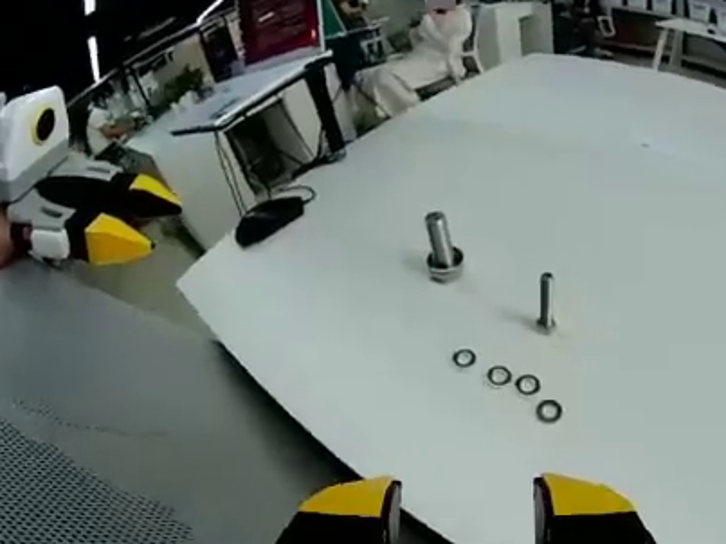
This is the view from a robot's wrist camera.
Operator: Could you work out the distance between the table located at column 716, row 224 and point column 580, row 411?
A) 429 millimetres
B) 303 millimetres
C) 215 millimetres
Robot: B
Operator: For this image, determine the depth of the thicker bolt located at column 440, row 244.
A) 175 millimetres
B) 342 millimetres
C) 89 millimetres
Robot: B
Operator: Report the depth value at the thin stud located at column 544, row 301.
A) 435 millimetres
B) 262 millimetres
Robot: B
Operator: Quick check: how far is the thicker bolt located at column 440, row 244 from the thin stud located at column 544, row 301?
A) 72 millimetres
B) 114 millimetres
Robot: B
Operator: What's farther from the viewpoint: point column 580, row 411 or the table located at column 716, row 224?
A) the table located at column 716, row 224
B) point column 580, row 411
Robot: A
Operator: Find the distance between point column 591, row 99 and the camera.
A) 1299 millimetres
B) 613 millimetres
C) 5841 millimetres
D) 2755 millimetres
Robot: B
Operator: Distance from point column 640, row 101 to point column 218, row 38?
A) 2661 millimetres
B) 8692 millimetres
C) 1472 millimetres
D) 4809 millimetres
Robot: D
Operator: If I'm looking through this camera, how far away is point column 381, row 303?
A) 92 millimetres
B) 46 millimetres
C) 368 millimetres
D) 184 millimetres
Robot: C
